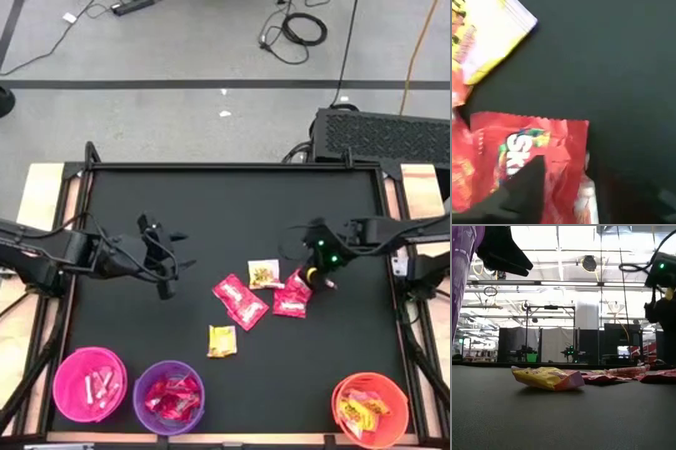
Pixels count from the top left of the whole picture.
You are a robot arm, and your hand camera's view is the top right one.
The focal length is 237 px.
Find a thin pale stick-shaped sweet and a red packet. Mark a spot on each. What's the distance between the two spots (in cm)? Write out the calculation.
Thin pale stick-shaped sweet: pixel (587, 210), depth: about 12.1 cm
Red packet: pixel (559, 161), depth: about 11.8 cm
Gap in the image plane: about 2.9 cm
Depth gap = 12.1 - 11.8 = 0.3 cm
Total distance = sqrt(gap in the image plane^2 + depth gap^2) = sqrt(2.9^2 + 0.3^2) = 2.9 cm
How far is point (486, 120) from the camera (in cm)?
13.8
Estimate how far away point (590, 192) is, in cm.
12.3
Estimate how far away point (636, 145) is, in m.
0.122
